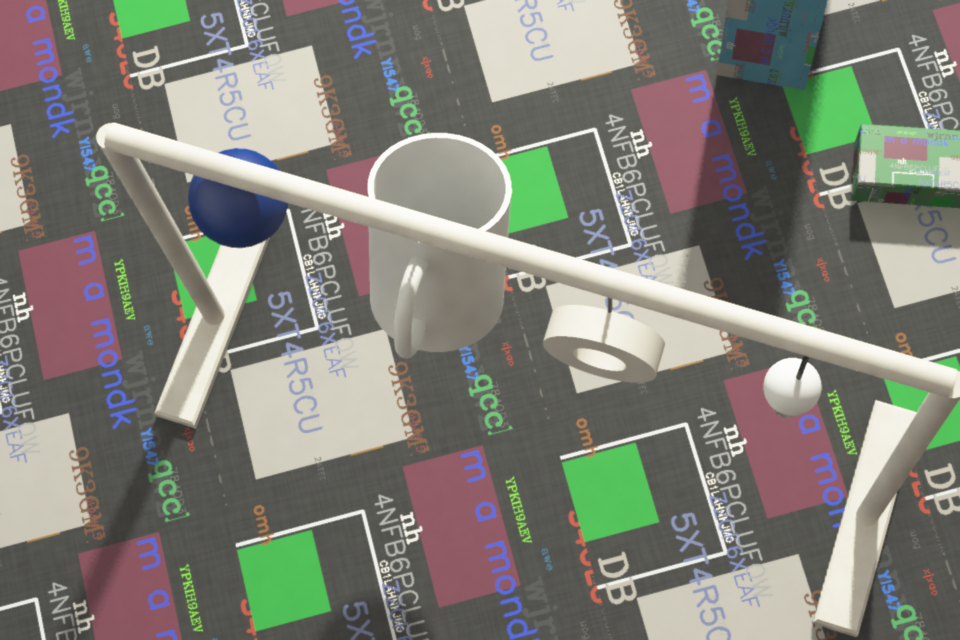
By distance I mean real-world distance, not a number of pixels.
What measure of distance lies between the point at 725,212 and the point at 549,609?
1.028 ft

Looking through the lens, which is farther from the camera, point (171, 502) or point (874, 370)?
point (171, 502)

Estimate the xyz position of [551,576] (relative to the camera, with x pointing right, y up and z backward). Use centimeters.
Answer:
(4.9, -17.4, -130.5)

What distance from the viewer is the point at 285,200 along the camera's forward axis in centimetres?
104.6

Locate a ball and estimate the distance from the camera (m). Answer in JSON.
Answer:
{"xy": [235, 207], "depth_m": 1.063}

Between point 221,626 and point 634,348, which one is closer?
point 634,348

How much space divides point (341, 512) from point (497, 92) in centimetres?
33.3

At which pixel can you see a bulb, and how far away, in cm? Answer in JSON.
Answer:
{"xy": [791, 389], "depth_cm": 106.7}

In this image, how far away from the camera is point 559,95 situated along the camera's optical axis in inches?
55.77

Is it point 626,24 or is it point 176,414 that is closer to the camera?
point 176,414

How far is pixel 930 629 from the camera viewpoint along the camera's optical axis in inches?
50.42

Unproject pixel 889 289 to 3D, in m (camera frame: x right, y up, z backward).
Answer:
(0.289, 0.022, -1.356)

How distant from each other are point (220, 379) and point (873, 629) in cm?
48.3

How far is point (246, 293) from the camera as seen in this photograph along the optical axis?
137.3 cm

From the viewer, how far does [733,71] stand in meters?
1.403

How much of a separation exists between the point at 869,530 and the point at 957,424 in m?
0.102

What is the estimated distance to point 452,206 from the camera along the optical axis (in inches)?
45.43

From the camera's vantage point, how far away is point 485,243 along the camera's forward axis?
102.6 cm

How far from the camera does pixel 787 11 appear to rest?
1.300 metres
